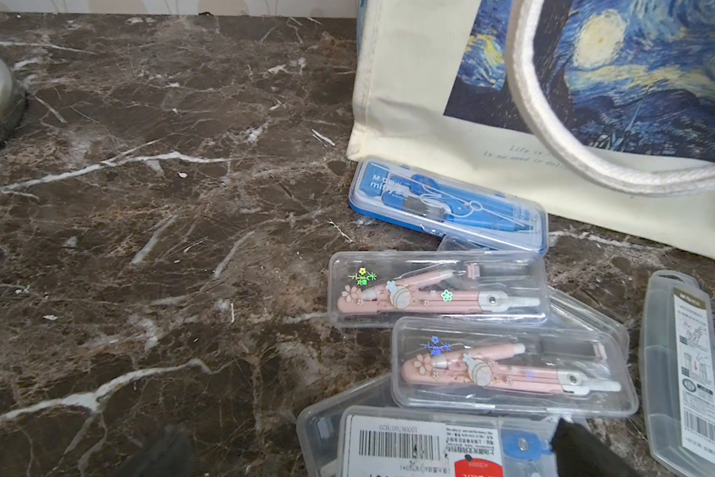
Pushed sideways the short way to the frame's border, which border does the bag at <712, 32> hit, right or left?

Right.

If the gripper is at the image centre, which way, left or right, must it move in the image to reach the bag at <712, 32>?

Right.

